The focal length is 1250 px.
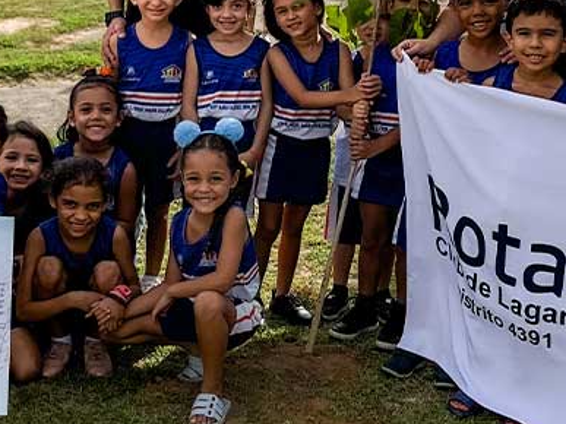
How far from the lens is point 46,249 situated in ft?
13.2

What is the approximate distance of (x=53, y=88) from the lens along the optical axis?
7.56 m

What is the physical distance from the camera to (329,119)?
4468 mm

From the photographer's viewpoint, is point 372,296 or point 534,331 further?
point 372,296

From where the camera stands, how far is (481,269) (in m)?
3.95

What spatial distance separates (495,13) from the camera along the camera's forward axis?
4103 millimetres

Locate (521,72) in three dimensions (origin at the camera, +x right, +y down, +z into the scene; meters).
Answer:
(0.76, -0.45, 4.01)

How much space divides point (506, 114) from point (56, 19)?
247 inches

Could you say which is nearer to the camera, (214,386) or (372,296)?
(214,386)

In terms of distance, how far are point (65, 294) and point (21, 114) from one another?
316 cm

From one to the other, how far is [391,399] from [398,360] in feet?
0.73

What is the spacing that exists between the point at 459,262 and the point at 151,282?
1253 mm

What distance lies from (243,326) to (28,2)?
683cm

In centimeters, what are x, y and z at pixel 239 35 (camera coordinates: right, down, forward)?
(-16, -63, 441)

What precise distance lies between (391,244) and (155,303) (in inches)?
40.7

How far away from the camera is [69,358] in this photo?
413 centimetres

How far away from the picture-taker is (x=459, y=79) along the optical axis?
402 centimetres

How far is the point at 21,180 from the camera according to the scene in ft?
14.0

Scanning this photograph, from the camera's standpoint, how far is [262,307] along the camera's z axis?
15.1ft

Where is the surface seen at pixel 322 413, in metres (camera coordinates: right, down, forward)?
(0.12, 0.63, 3.98)
